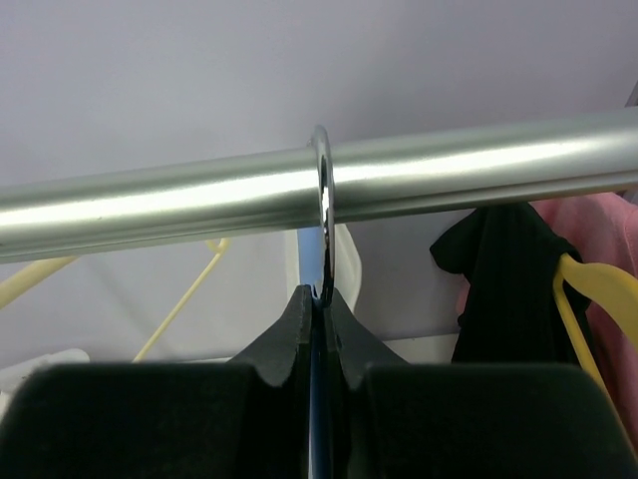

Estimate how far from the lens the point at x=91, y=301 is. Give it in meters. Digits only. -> 0.519
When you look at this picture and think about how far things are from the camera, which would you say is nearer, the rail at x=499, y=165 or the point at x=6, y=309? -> rail at x=499, y=165
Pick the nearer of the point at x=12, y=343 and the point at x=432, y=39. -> point at x=432, y=39
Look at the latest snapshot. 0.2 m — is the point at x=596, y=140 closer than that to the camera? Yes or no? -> Yes
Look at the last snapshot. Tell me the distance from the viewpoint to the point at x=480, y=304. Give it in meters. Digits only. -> 0.360
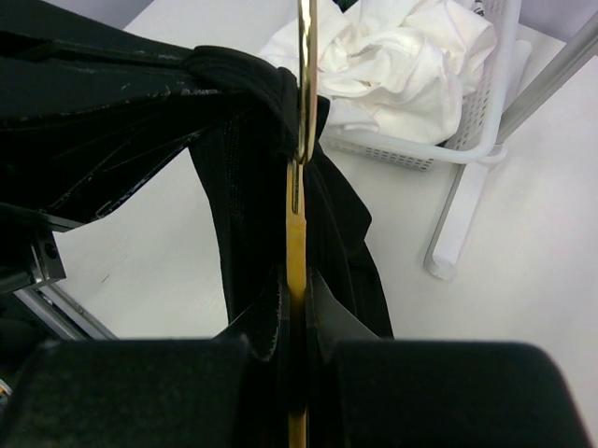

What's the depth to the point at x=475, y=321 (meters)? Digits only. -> 0.421
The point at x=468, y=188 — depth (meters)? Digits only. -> 0.451
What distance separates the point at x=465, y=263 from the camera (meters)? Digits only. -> 0.444
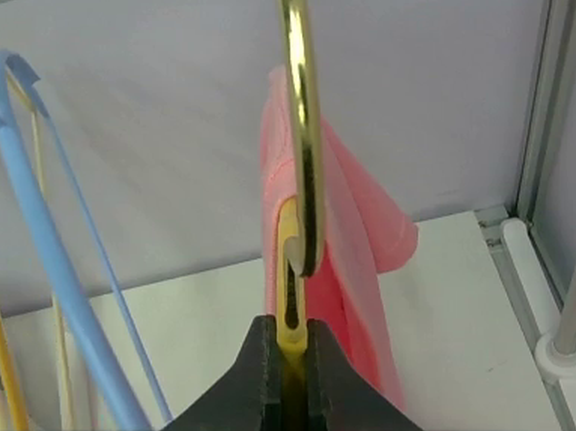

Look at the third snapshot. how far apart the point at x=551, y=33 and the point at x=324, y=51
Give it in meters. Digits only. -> 0.217
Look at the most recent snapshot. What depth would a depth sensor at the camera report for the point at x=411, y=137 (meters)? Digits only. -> 0.661
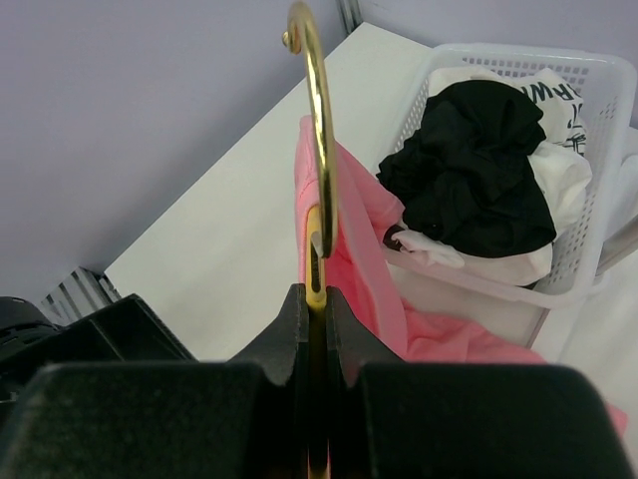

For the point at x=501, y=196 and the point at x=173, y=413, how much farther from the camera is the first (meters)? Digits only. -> 0.357
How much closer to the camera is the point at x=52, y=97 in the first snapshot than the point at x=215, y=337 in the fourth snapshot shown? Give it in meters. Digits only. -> 0.273
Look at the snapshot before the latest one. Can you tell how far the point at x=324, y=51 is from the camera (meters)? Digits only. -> 0.560
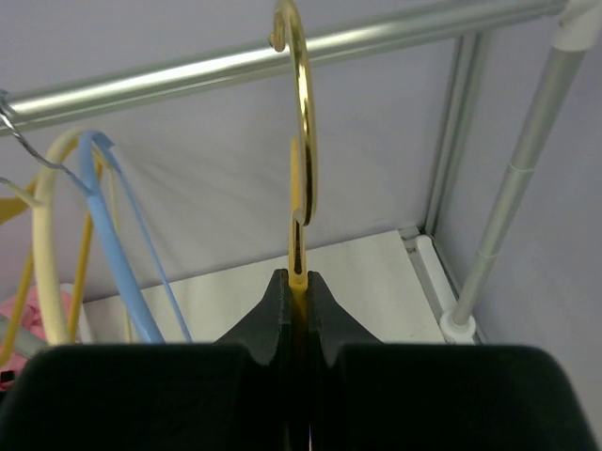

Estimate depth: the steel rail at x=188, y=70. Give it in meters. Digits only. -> 0.197
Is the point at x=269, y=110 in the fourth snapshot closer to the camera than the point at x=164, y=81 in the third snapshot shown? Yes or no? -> No
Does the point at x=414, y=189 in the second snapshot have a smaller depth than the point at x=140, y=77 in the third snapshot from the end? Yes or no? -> Yes
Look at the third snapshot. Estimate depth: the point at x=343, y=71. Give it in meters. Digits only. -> 0.580
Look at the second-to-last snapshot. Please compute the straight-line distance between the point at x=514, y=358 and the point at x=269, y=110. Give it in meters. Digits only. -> 0.642
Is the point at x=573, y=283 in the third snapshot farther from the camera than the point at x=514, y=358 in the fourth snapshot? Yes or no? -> Yes
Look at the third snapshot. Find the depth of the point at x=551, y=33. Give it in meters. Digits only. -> 0.562
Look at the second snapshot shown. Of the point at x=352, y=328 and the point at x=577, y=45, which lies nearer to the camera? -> point at x=352, y=328
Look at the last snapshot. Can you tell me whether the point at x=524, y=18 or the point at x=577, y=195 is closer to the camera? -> point at x=524, y=18
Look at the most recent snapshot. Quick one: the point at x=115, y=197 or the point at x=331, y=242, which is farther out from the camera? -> point at x=331, y=242
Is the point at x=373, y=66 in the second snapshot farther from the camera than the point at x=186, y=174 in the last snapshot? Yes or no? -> No
